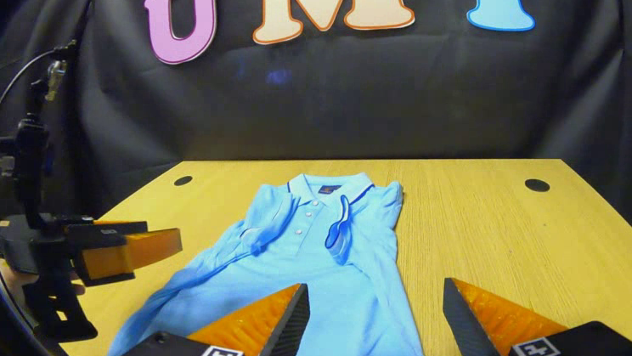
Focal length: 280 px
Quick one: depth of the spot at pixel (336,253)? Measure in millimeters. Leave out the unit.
339

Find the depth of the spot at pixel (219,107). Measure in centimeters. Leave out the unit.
64.6

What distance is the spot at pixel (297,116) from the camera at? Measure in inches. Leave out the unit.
24.6

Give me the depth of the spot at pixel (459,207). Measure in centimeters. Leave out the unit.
40.9

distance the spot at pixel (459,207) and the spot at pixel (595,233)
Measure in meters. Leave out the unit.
0.261

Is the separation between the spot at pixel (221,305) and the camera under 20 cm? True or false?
False

